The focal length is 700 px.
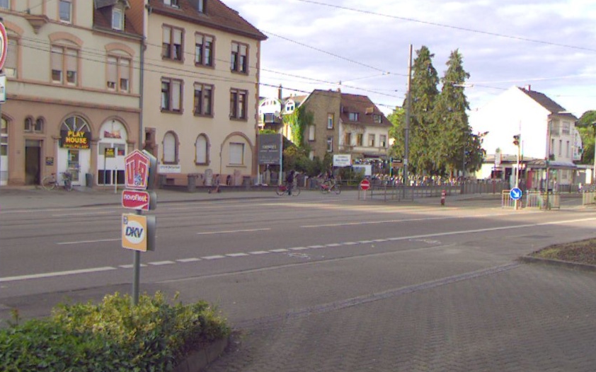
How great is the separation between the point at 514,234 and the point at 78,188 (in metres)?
24.8

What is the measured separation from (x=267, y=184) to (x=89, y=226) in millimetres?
32849

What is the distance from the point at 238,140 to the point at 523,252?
3956cm

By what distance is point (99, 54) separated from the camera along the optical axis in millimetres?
41311

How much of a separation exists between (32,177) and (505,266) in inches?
1222

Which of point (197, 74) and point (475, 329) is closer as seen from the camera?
point (475, 329)

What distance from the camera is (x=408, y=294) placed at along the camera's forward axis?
390 inches

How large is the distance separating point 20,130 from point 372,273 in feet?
98.6

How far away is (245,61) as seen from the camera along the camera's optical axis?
2076 inches

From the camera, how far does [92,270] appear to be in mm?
11376

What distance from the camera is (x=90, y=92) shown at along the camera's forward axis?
40.7 metres

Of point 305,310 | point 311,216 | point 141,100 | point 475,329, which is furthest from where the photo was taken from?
point 141,100

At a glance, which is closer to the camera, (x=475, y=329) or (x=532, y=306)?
(x=475, y=329)

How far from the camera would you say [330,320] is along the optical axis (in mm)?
8124

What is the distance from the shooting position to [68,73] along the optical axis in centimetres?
4194

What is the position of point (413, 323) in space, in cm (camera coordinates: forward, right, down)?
(796, 128, 148)

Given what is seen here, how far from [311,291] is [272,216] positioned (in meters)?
13.0

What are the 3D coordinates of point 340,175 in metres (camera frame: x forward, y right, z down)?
(62.08, 3.64, -0.91)

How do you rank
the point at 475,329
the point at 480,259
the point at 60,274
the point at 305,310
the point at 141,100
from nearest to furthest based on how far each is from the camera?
1. the point at 475,329
2. the point at 305,310
3. the point at 60,274
4. the point at 480,259
5. the point at 141,100

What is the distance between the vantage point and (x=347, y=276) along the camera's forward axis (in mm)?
11750

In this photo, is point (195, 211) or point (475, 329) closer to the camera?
point (475, 329)

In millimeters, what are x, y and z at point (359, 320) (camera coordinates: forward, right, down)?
(8183, 701, 1504)

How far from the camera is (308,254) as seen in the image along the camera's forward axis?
576 inches
